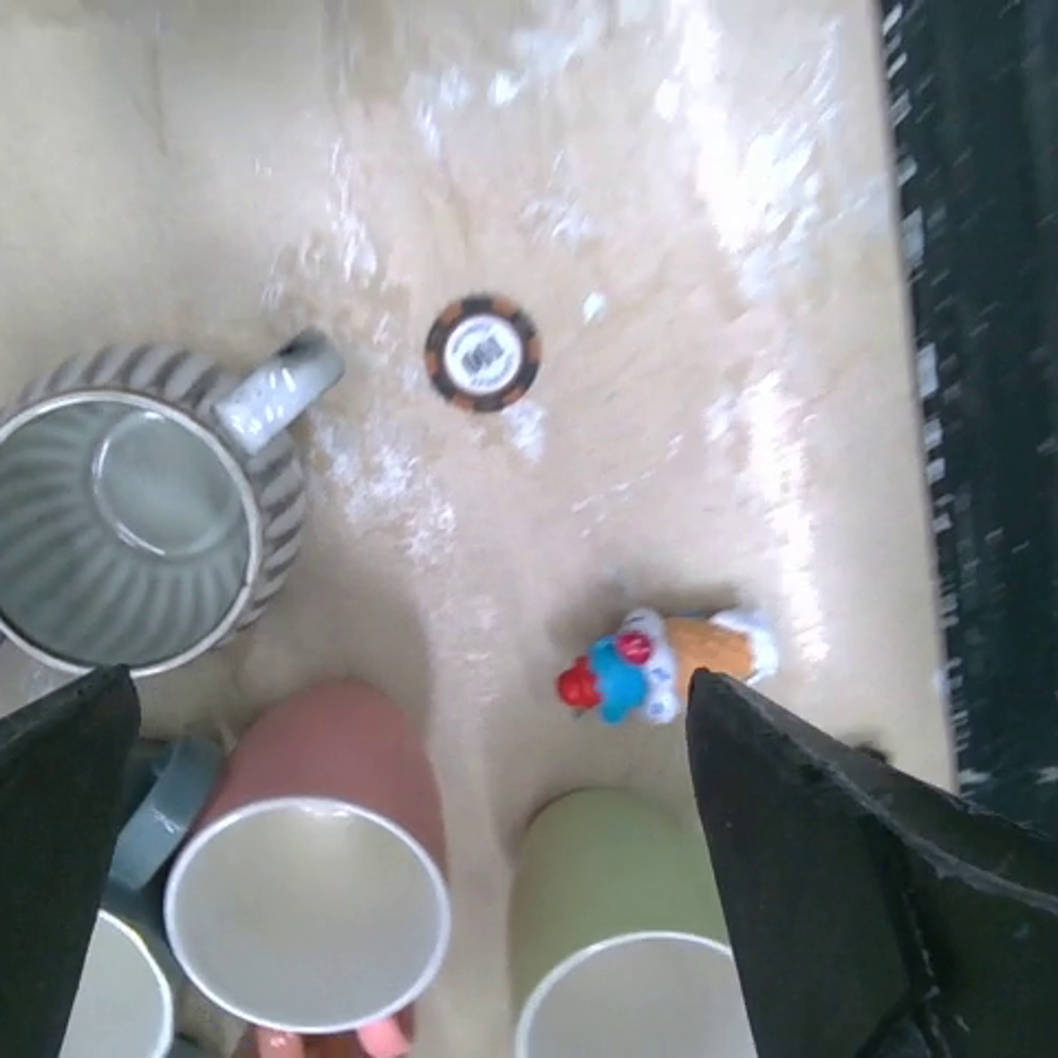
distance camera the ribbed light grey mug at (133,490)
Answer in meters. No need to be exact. 0.34 m
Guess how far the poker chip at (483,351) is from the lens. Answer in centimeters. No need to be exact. 33 cm
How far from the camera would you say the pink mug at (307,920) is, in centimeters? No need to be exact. 29 cm
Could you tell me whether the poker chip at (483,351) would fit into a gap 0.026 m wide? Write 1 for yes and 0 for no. 0
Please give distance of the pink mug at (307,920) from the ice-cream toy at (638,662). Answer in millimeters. 134 mm
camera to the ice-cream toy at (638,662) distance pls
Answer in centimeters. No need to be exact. 32 cm
